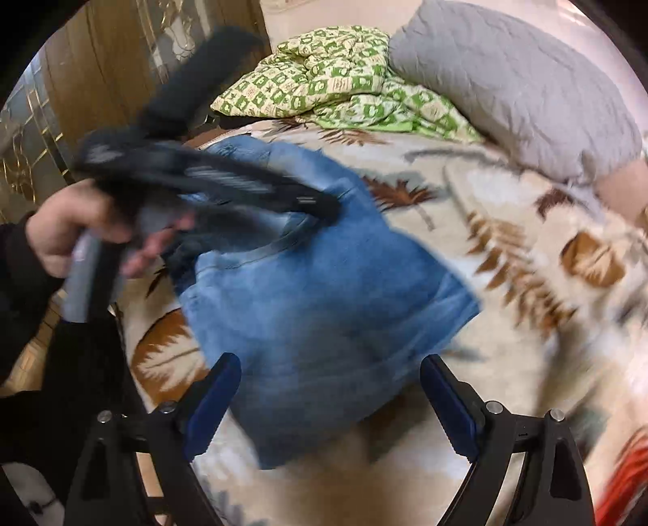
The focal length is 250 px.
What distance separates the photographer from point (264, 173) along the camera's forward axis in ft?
0.352

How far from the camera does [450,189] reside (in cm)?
27.0

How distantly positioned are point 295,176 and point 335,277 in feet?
0.459

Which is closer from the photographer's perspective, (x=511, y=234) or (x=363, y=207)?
(x=363, y=207)

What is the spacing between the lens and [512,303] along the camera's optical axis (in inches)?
6.72

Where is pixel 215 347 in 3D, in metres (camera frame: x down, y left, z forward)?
(0.042, 0.076, 0.153)

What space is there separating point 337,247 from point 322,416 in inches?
4.46

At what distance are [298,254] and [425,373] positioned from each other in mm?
126

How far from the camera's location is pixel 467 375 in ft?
0.480

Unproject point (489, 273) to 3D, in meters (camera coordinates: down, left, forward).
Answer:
(-0.011, -0.147, 0.193)

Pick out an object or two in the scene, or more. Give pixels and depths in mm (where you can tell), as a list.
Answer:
- green checked quilt [344,84]: 382 mm
- wooden wardrobe [93,81]
- jeans [324,283]: 171 mm
- grey pillow [518,89]

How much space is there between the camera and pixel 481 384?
0.139 m

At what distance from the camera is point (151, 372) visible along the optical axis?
182mm

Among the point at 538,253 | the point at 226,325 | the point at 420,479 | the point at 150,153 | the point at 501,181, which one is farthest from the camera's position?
the point at 501,181

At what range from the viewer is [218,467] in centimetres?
13.2

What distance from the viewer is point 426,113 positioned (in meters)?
0.374

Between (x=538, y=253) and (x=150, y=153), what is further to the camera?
(x=538, y=253)

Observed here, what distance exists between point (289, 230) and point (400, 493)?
0.208 metres
